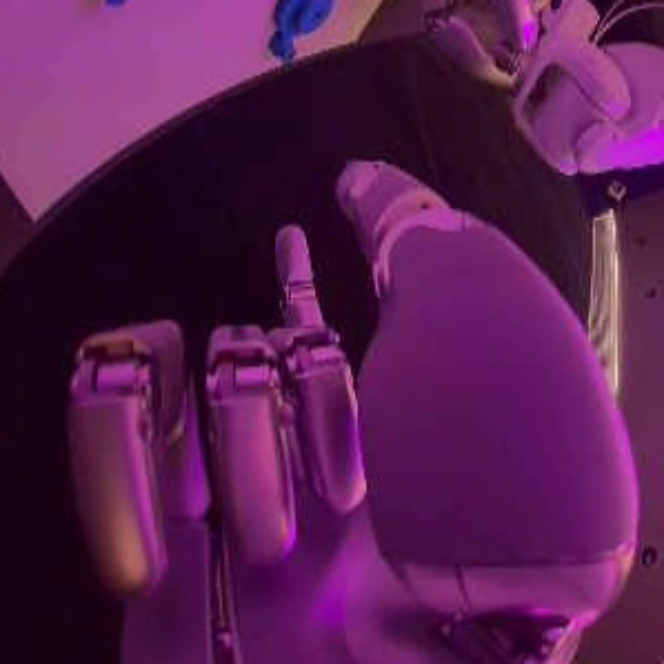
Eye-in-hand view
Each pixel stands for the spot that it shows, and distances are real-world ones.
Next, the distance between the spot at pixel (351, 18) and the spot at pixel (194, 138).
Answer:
About 20.8 centimetres apart.
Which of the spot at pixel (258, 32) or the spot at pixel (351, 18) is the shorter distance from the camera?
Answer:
The spot at pixel (258, 32) is nearer the lens.
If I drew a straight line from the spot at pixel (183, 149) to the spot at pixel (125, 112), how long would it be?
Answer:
I'd say 6.7 centimetres.
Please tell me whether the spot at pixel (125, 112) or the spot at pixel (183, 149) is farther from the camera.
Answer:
The spot at pixel (183, 149), I'd say.
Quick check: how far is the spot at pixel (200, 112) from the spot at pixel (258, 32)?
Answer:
Somewhere around 7.5 centimetres.
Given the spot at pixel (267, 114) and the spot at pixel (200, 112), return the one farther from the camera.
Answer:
The spot at pixel (267, 114), it's more distant.
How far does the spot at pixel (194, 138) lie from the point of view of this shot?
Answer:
It's 22.5 centimetres away.
